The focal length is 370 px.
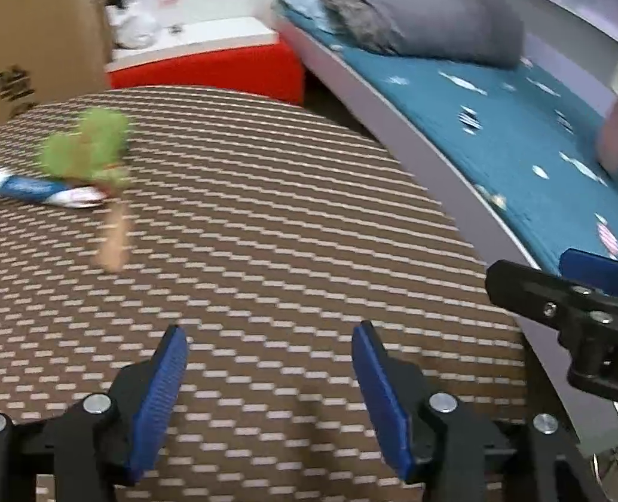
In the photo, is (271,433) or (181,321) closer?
(271,433)

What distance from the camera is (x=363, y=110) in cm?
108.9

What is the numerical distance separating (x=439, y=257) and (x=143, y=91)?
317 mm

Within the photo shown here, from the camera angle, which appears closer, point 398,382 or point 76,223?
point 398,382

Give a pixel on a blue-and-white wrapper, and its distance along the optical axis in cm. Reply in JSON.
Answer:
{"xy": [43, 189], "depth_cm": 21.0}

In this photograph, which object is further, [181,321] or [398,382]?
[181,321]

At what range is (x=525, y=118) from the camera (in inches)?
39.43

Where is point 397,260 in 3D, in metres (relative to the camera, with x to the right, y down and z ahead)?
(0.055, 0.006, 0.223)

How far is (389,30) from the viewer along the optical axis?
3.409 ft

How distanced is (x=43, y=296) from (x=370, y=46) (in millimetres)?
1224

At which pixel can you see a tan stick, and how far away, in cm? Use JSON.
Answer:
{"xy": [113, 240], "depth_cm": 20.7}

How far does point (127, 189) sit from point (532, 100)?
4.712 ft

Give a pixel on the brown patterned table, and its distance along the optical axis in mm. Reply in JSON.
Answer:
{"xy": [265, 228], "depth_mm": 227}

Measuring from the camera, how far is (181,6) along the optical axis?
4.114ft

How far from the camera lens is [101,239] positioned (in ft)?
0.679

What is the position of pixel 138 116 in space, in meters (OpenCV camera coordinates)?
(-0.154, -0.124, 0.295)

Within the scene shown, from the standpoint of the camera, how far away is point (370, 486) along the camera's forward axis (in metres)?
0.141

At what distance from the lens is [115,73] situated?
106.3cm

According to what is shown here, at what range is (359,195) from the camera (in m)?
0.255

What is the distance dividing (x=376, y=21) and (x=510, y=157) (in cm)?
61.9
